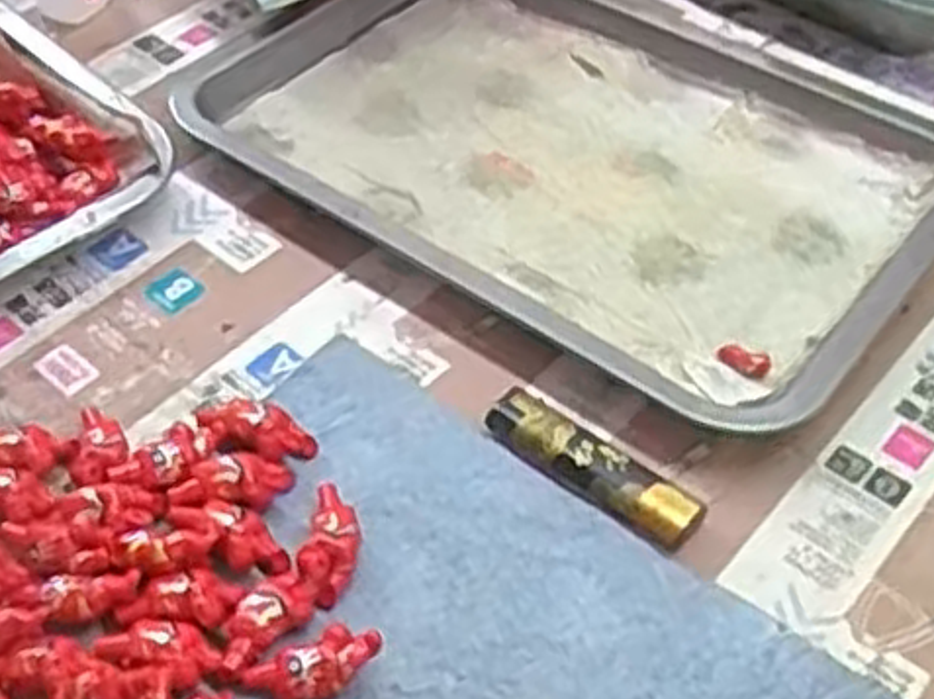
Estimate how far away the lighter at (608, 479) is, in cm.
44.1
